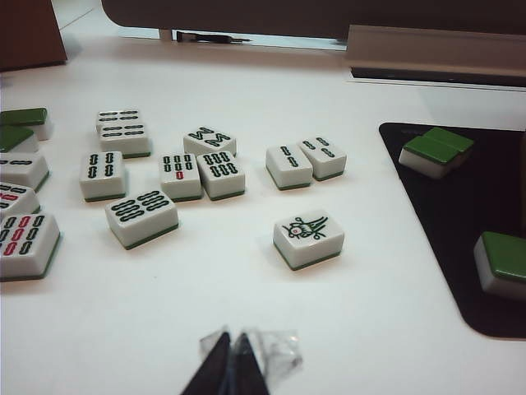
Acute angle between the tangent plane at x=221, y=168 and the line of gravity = 90 deg
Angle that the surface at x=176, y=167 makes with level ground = 1 deg
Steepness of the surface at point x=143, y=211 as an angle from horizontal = 3 deg
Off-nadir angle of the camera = 52 deg
